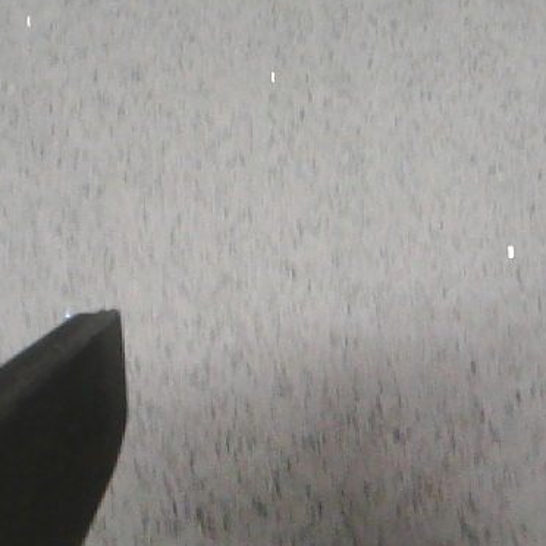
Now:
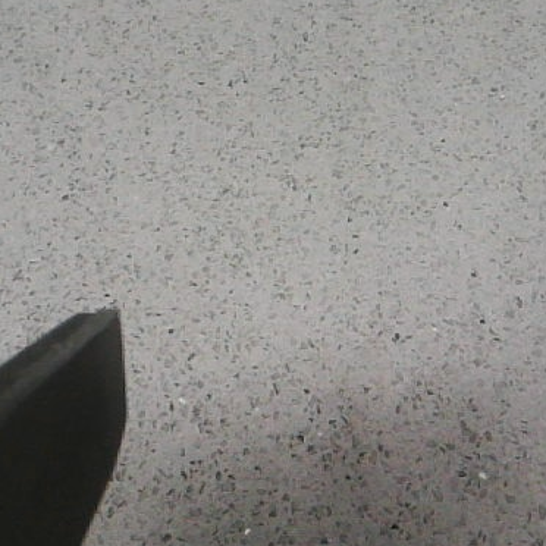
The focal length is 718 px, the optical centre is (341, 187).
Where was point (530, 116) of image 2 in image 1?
[529, 200]
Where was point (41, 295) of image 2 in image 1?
hidden
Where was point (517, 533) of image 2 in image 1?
out of view
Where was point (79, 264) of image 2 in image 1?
hidden
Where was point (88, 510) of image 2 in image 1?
on the gripper
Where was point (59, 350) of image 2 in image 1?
on the gripper
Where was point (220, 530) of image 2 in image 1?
out of view
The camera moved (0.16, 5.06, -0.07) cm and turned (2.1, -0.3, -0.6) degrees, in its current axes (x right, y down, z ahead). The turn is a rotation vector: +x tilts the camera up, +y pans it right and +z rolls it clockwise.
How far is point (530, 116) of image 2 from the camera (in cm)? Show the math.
In image 1: (529, 200)
Lens distortion: small
Without the rotation = (529, 200) rotated by (-2.1, 0.3, 0.6) degrees = (533, 228)
Shift in y = 228 - 116 = 112 px
Pixels from centre = 228 - 187 = 41 px
Depth = (focal length × move down - pixels from centre × move ahead) / shift = (718 × 5.06 - 41 × (-0.07)) / 112 = (3633.08 - (-2.87)) / 112 = 3635.95 / 112 = 32.5 cm
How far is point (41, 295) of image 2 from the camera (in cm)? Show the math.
In image 1: hidden, so can't triangulate
Depth by eye ≈ 28.6 cm
